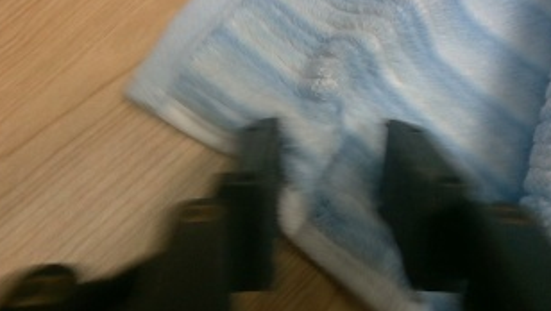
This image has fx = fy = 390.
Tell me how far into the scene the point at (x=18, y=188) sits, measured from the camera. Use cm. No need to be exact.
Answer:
Roughly 11 centimetres.
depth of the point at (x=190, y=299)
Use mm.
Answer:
It's 55 millimetres away.
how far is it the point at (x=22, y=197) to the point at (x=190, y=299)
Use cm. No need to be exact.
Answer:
Roughly 8 centimetres in a straight line.
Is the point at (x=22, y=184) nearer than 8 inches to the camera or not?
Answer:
Yes.
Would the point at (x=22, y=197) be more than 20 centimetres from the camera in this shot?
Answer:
No.
